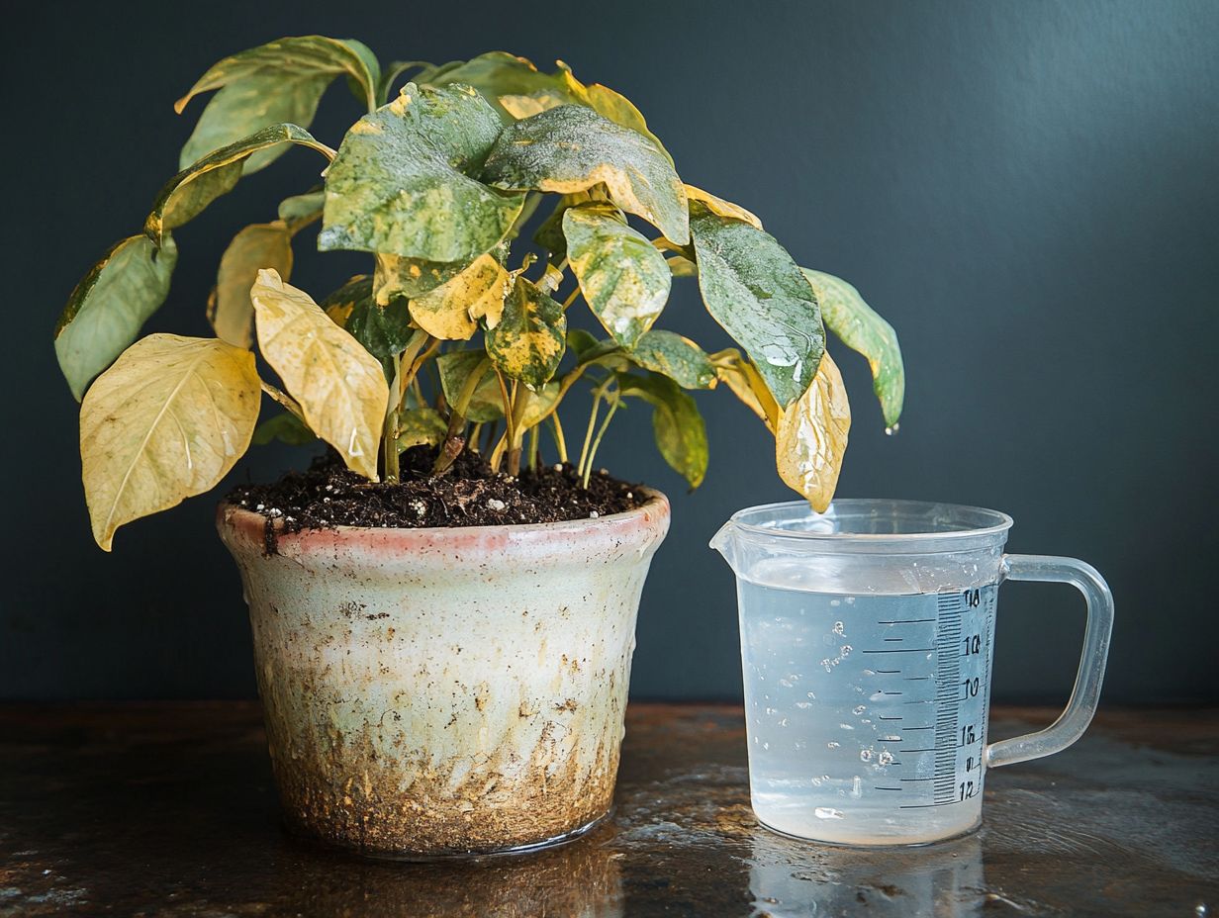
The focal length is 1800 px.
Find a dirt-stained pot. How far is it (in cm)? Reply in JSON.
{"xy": [444, 675], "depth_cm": 62.3}
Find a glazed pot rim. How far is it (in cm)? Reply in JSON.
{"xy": [457, 536], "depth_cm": 60.8}
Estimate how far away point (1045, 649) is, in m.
0.85
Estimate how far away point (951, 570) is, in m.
0.64
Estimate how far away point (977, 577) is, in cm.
64.5
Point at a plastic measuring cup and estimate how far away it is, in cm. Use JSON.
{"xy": [887, 665], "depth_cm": 63.1}
